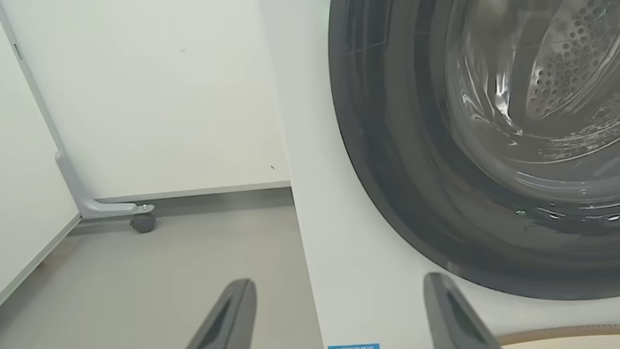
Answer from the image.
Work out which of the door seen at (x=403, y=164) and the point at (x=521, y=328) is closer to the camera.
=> The door seen at (x=403, y=164) is the nearer one.
